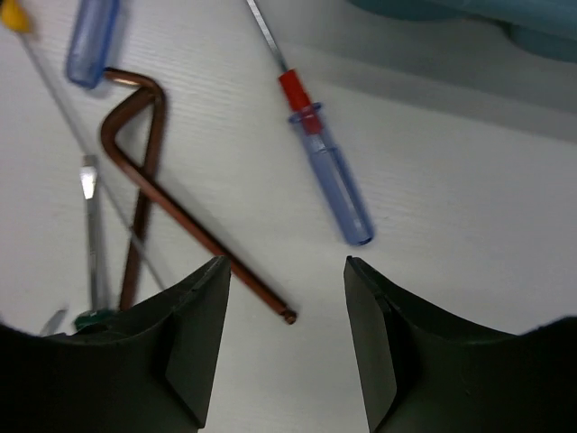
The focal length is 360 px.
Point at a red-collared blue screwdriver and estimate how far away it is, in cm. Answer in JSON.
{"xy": [329, 177], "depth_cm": 22.8}
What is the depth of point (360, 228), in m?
0.233
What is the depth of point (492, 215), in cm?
25.4
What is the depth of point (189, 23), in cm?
22.7
